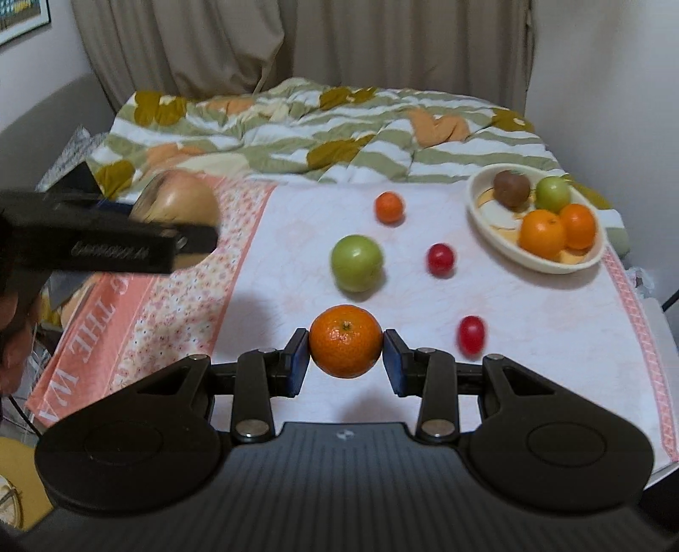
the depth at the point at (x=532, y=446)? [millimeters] About 45 mm.
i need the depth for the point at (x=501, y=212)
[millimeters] About 371 mm.
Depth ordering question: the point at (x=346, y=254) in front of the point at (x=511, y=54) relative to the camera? Yes.
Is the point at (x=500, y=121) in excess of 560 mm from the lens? Yes.
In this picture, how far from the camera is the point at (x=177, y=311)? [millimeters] About 300 mm.
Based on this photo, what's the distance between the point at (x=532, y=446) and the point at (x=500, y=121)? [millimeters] About 1186 mm.
